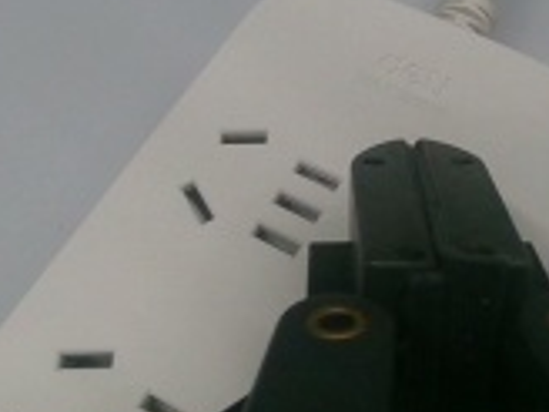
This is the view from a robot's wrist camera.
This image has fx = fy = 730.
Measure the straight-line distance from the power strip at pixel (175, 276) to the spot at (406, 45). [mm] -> 56mm
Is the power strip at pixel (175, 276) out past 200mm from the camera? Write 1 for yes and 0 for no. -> 0
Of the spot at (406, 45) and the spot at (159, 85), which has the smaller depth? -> The spot at (406, 45)
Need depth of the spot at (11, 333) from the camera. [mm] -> 106mm
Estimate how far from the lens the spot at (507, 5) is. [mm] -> 164mm
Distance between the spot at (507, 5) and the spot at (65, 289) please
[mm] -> 117mm
